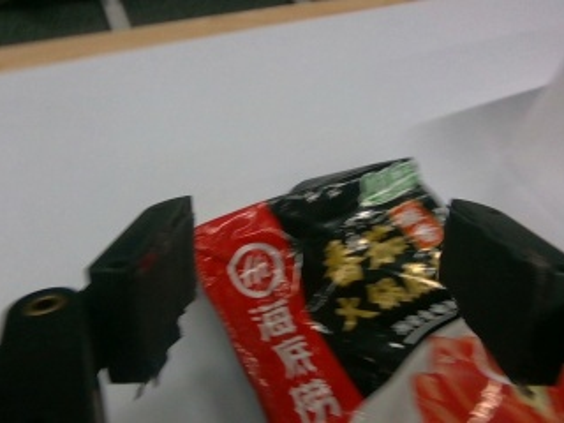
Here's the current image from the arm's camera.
farther from lens, the surface at (238, 94) or the surface at (258, 23):
the surface at (258, 23)
foreground pick, the surface at (240, 245) vs the surface at (448, 118):
the surface at (240, 245)
the surface at (371, 97) depth value:
31.2 centimetres
